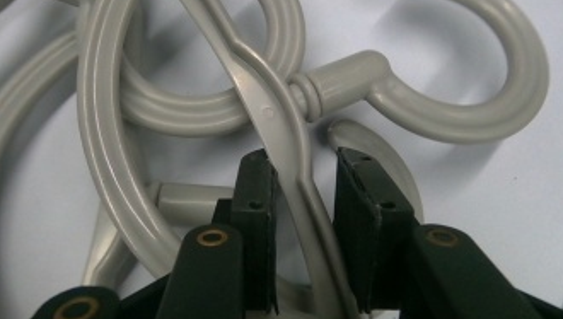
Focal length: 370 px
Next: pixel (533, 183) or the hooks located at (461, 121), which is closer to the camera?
the hooks located at (461, 121)

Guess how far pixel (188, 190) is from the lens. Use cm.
Close to 9.7 cm.

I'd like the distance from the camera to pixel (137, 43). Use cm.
It's 10.9 cm away.

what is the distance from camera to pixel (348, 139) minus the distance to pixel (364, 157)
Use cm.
by 2.8 cm

